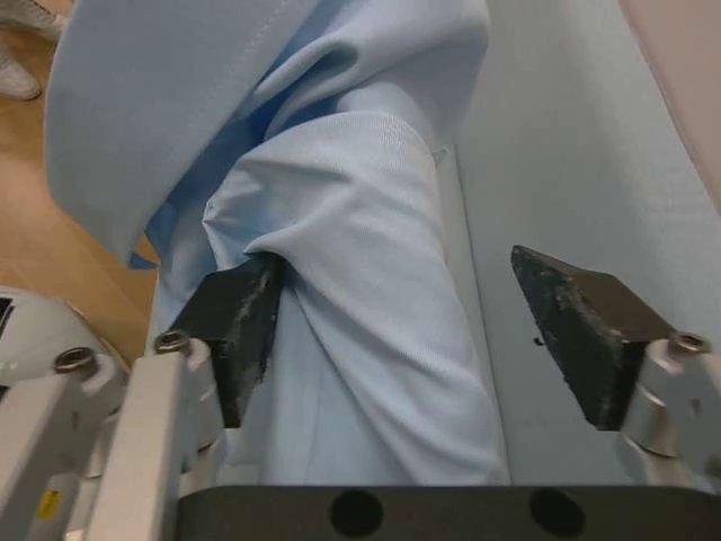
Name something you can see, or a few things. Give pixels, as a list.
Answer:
- shirt (361,292)

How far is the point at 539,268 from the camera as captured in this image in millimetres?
169
